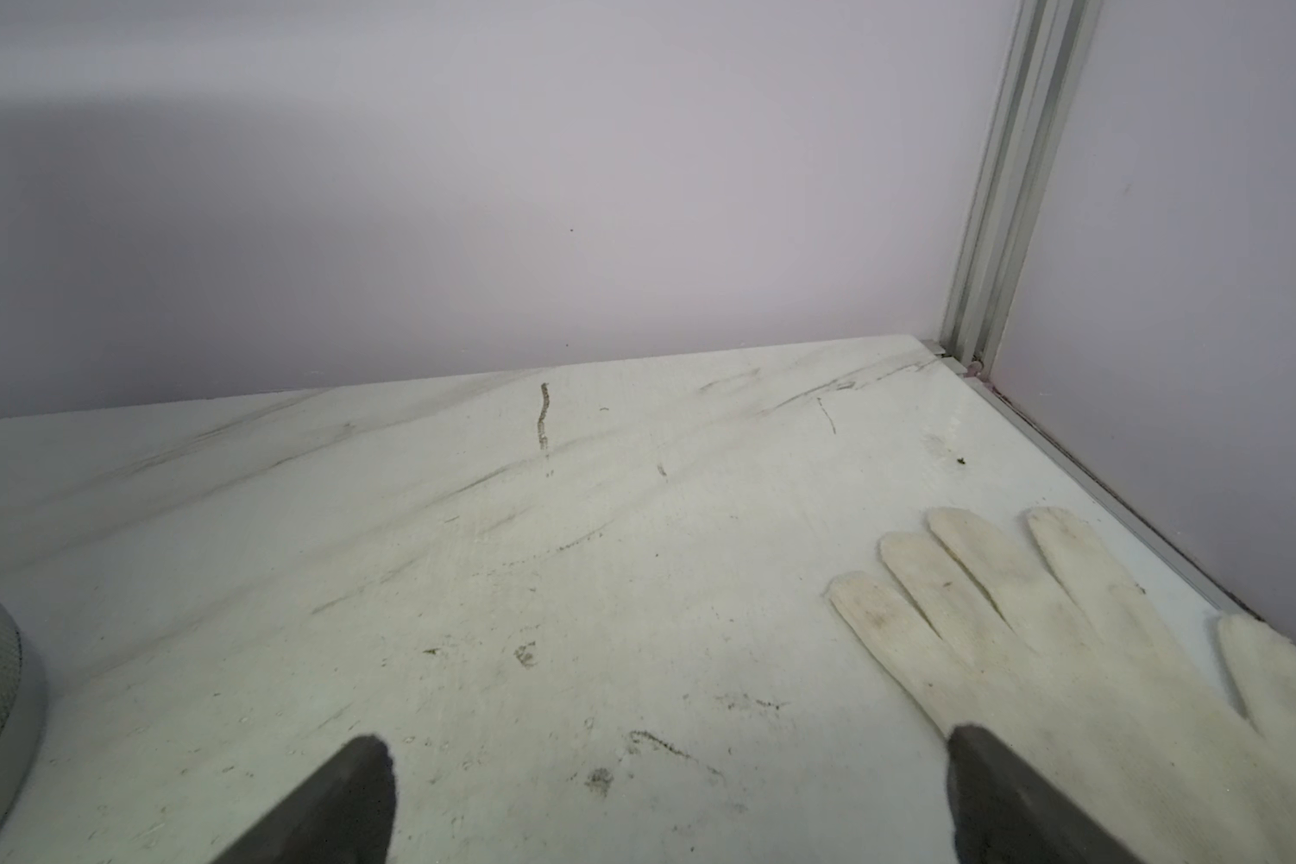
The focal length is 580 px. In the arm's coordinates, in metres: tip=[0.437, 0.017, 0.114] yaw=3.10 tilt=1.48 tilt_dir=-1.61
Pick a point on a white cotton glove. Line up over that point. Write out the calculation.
White cotton glove: at (1260, 812)
Spot straight below the gripper: below the picture
Error right in the picture ≈ 0.179 m
Error up in the picture ≈ 0.034 m
Picture right, in the arm's axes = (cos(yaw), sin(yaw)) = (cos(3.10), sin(3.10)) = (-0.999, 0.042)
Picture up, in the arm's axes = (-sin(yaw), cos(yaw)) = (-0.042, -0.999)
Move = error right × picture right + error up × picture up = 0.179 × (-0.999, 0.042) + 0.034 × (-0.042, -0.999) = (-0.180, -0.026) m
New position = tip + move = (0.437, 0.017) + (-0.180, -0.026) = (0.257, -0.009) m
Distance to move = √((-0.180)² + (-0.026)²) = 0.182 m
Lined up already (within 0.02 m)? 0.182 ≥ 0.02, so no
